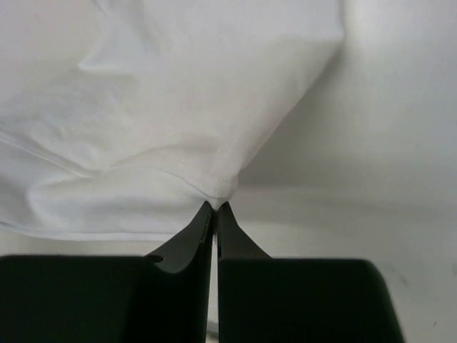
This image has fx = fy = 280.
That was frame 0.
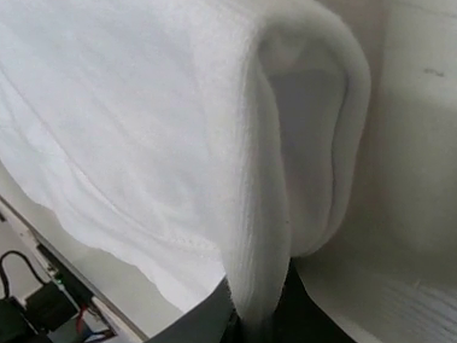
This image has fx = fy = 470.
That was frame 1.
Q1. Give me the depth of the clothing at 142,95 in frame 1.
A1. 14.7 centimetres.

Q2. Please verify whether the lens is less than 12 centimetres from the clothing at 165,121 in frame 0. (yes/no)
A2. No.

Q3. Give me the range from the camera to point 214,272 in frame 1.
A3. 18.0 centimetres.

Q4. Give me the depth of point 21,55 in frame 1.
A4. 19.9 centimetres.

